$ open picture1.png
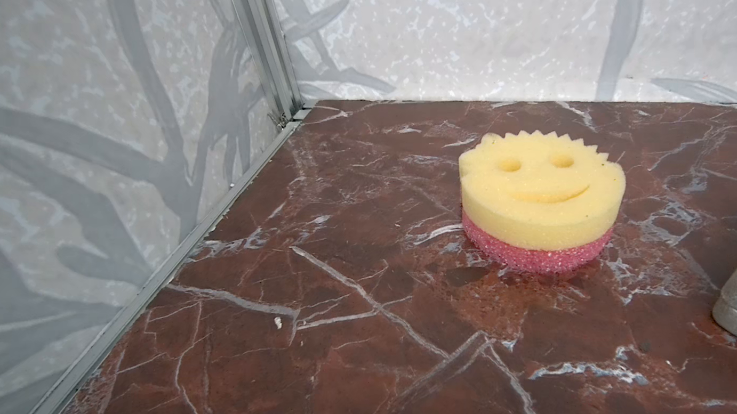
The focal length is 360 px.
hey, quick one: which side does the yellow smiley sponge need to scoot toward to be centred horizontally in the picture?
Left
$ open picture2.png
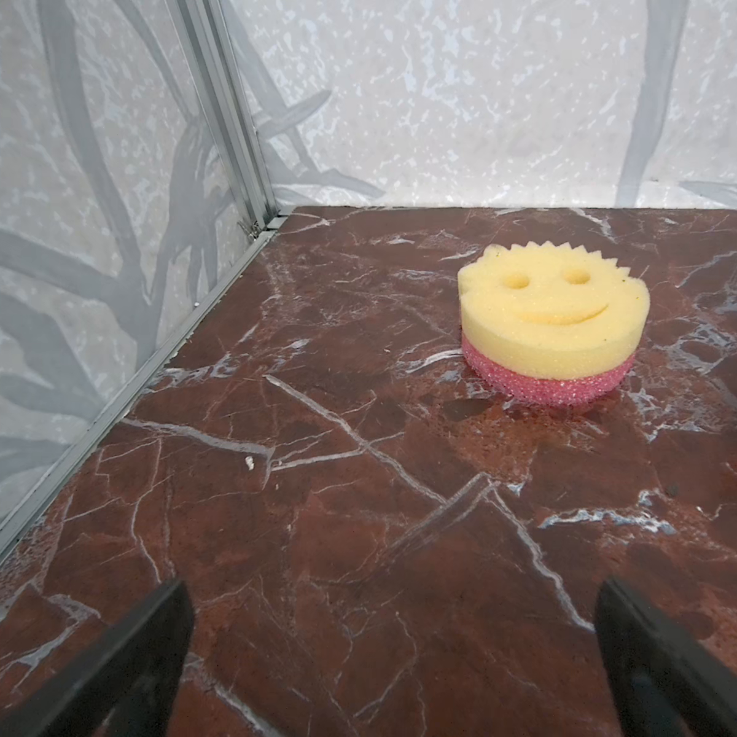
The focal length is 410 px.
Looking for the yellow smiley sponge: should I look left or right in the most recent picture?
Right
